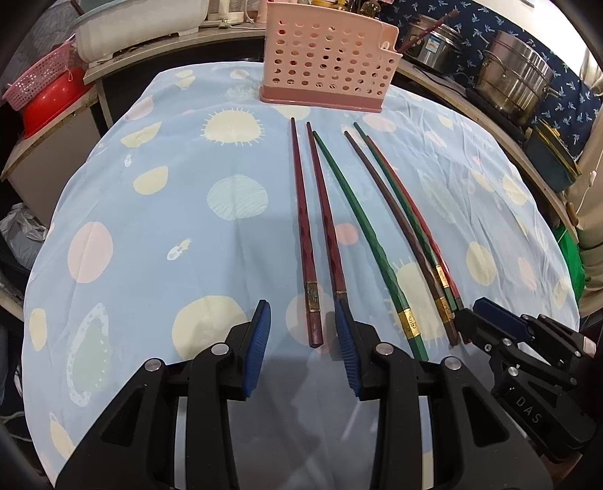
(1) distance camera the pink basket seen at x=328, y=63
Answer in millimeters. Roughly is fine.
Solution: 228 mm
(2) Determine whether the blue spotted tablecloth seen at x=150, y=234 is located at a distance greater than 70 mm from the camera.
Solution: Yes
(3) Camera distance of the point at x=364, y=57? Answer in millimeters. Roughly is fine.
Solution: 220 mm
